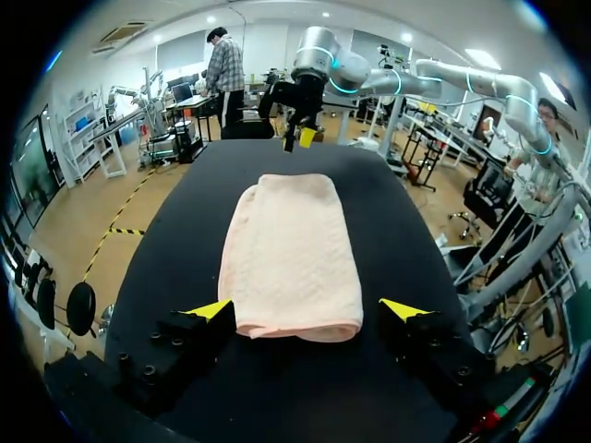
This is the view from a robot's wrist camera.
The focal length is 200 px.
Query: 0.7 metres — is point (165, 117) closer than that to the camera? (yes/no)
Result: No.
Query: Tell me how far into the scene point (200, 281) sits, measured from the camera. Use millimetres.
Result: Its depth is about 279 millimetres.
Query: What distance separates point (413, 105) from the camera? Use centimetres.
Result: I'd estimate 325 centimetres.
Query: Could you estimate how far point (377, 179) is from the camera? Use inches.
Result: That's 22 inches.
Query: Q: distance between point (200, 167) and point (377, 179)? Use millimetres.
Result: Straight line: 538 millimetres.
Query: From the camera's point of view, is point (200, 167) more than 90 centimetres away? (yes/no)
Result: No.
